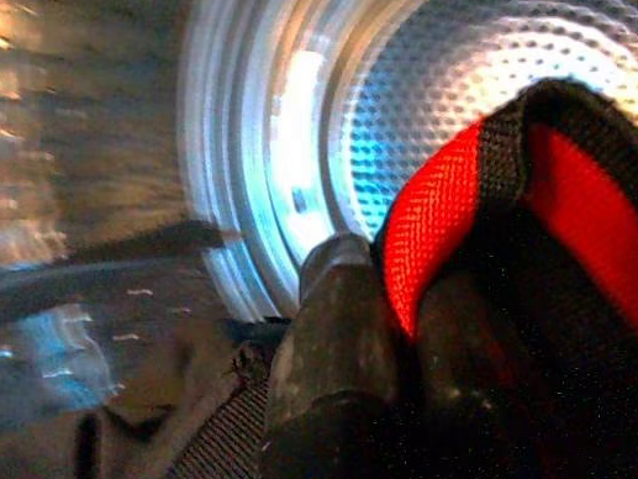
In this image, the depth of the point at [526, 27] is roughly 406 mm.
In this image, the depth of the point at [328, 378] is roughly 58 mm.
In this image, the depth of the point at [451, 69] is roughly 448 mm.
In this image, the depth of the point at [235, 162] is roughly 528 mm.
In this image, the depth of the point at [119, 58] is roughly 467 mm.
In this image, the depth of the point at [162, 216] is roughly 522 mm.
